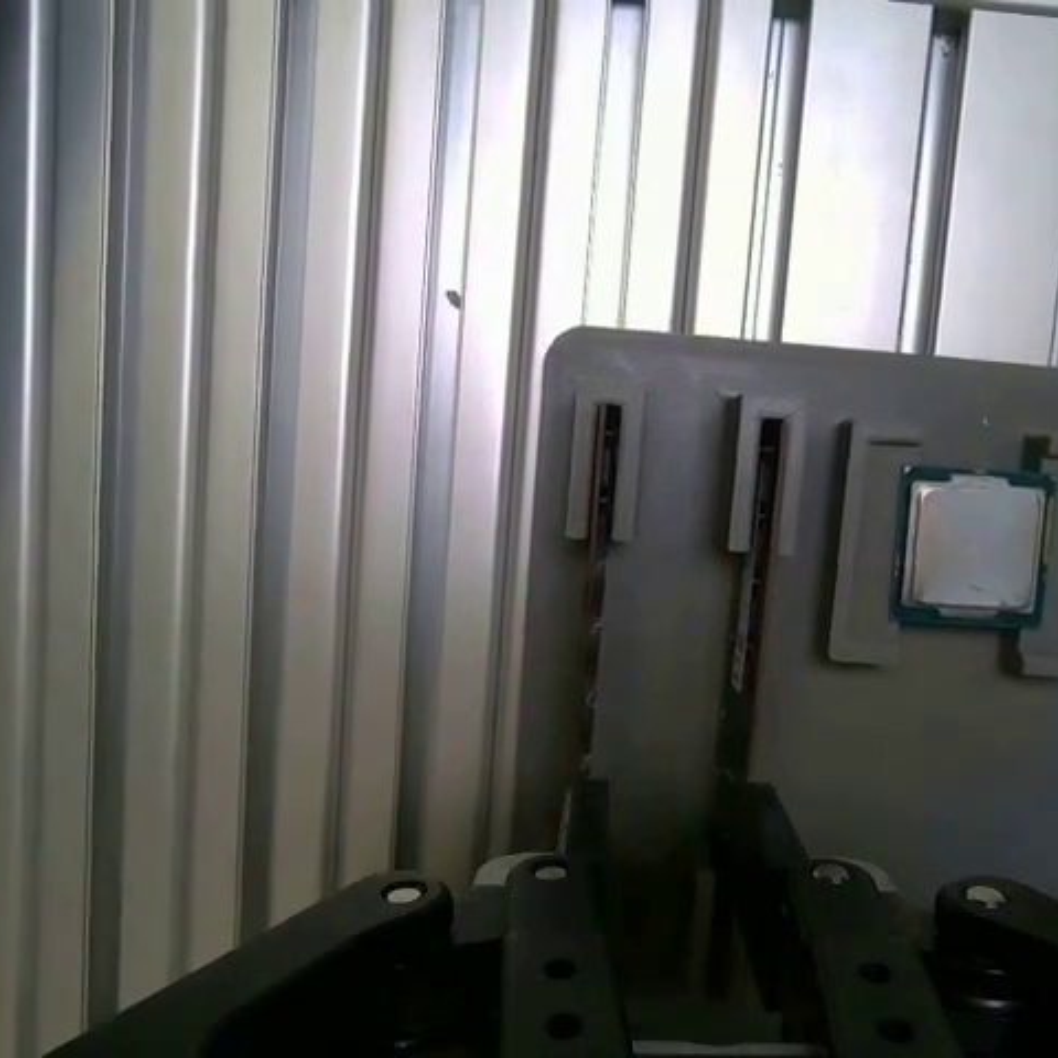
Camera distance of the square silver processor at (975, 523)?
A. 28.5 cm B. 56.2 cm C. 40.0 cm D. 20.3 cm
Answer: D. 20.3 cm
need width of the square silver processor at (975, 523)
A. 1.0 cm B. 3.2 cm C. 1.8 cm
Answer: B. 3.2 cm
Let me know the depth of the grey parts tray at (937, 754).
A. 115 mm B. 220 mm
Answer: B. 220 mm
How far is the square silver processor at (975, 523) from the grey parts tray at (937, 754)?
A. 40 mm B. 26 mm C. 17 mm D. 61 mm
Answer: D. 61 mm
